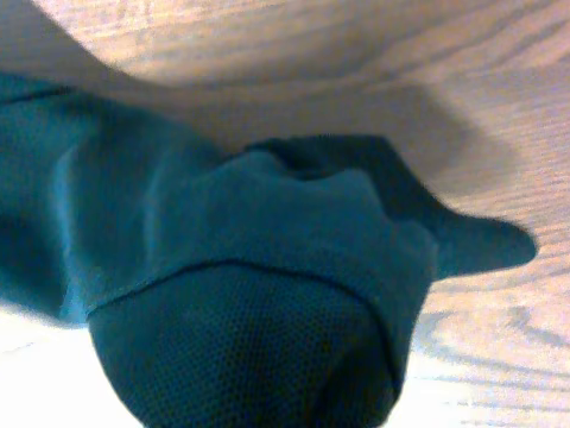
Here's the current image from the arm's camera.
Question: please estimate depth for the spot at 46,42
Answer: It's roughly 32.4 cm from the lens.

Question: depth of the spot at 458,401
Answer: It's about 31.8 cm away.

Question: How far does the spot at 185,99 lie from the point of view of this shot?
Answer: Estimated at 31.8 cm.

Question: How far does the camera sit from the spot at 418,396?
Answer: Its depth is about 32.0 cm.

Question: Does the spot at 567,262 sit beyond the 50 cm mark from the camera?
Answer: no

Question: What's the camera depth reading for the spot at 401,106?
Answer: I'd estimate 30.5 cm.

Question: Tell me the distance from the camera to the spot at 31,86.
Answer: The spot at 31,86 sits about 31.9 cm away.

